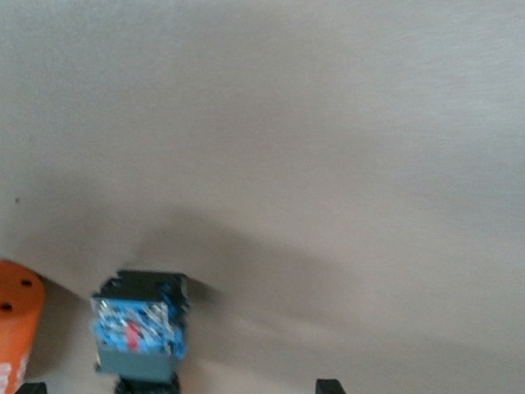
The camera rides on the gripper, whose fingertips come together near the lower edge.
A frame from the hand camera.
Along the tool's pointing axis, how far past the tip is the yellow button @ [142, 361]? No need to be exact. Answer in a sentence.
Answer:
The forward distance from the fingertips along the tool axis to the yellow button @ [142, 361] is 31mm.
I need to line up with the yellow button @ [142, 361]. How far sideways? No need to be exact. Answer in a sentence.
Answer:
Compared with the fingertips, the yellow button @ [142, 361] sits off to the side by 20mm to the left.
